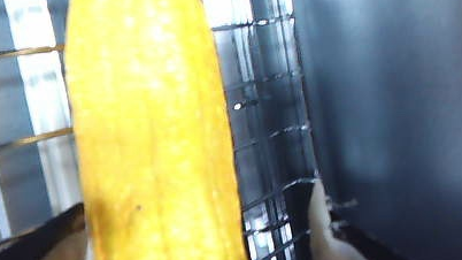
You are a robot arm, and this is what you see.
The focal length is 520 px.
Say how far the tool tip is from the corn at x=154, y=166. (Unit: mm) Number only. 19
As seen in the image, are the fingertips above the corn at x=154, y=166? no
